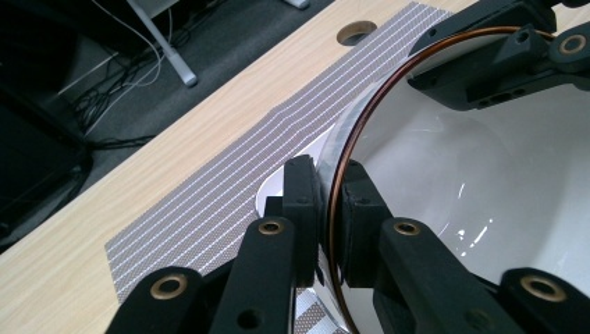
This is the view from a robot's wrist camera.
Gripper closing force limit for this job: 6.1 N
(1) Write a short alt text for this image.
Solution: Black robot gripper fingers hold the brown rim of a white bowl above a wooden table.
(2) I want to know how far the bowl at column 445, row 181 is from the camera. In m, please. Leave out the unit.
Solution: 0.14
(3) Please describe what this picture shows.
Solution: A black gripper grasps the edge of a glossy white bowl over a light wood tabletop with a striped grey mat, while another black gripper is at the bowl's upper edge and cables lie on the dark floor beyond.
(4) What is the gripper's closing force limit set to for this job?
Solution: The closing force limit is 6.1 N.
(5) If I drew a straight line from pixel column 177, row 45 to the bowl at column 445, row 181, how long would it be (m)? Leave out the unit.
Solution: 2.10
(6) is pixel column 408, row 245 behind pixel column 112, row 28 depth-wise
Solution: No
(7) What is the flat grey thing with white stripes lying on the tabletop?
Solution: A striped placemat or mat
